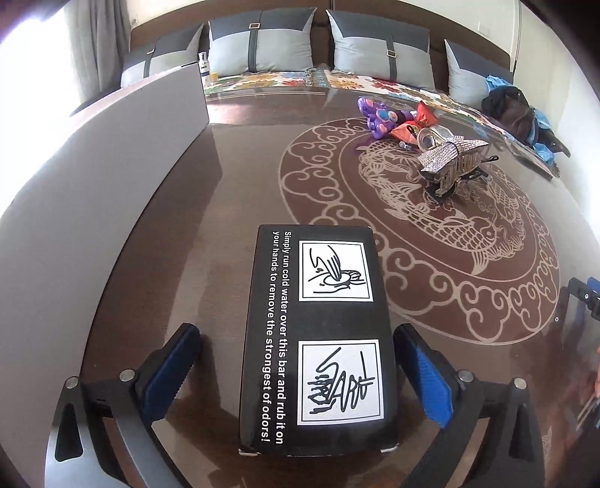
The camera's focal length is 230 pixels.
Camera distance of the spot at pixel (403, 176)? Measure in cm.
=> 19.7 cm
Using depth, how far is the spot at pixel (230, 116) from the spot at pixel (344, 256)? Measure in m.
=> 0.315 m
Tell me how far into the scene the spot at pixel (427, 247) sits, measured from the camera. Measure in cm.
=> 14.7 cm
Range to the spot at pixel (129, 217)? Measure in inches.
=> 6.1 in
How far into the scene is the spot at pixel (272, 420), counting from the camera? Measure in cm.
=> 6.5 cm
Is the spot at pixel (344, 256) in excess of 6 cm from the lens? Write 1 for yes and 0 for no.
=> 1
